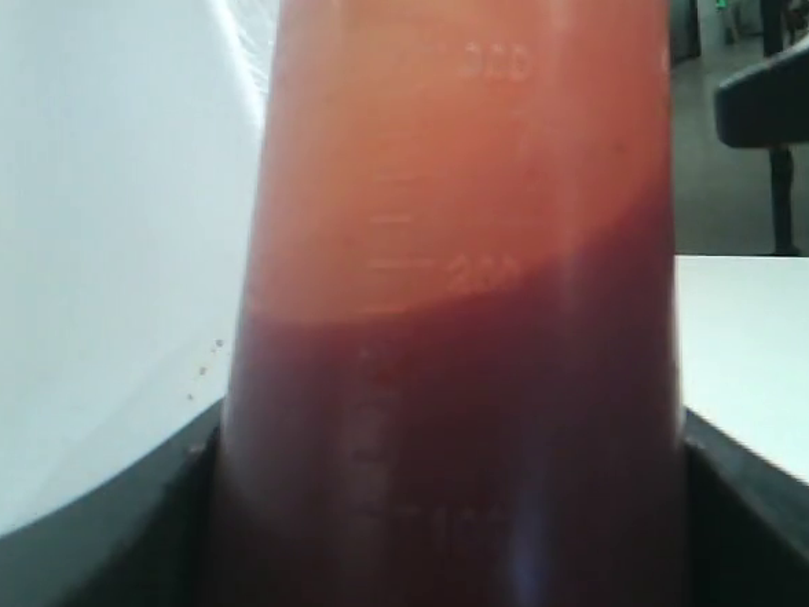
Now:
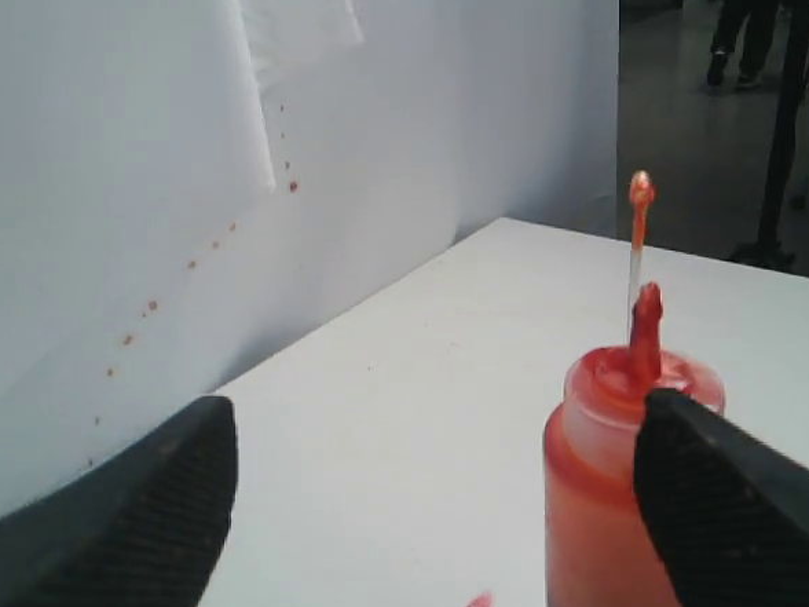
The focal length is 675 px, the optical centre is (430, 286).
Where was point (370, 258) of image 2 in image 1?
hidden
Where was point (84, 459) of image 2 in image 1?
hidden
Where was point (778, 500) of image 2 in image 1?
on the gripper
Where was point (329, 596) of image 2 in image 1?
hidden
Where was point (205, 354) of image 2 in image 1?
hidden
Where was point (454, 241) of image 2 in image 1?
hidden
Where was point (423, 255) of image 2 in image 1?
hidden
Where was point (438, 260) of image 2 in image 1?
hidden
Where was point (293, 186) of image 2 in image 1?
hidden
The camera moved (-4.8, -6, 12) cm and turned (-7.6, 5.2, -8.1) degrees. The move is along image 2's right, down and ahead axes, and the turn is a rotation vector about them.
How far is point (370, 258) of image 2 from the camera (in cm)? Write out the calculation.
In image 1: hidden, so can't triangulate
Depth ≈ 67.1 cm
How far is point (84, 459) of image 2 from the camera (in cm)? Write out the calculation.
In image 1: hidden, so can't triangulate
Depth ≈ 48.0 cm
